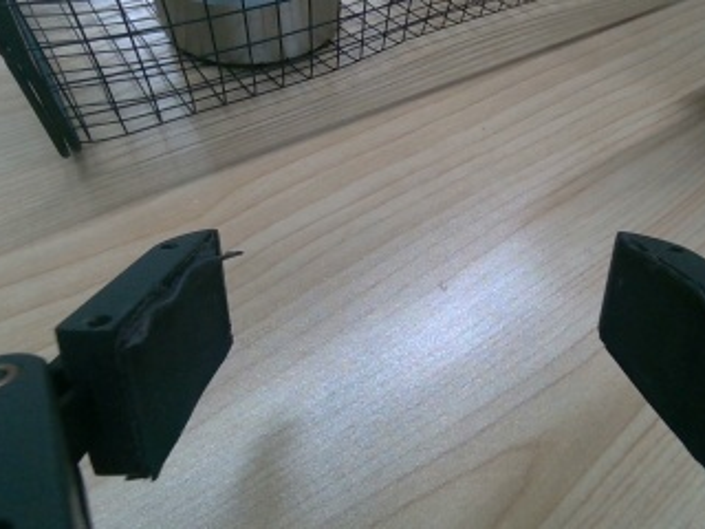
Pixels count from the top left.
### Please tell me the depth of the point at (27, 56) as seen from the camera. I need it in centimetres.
Relative to the camera, the point at (27, 56) sits at a depth of 15.2 cm.

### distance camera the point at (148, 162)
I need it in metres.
The point at (148, 162) lies at roughly 0.189 m from the camera.

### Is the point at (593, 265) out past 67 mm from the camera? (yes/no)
Yes.

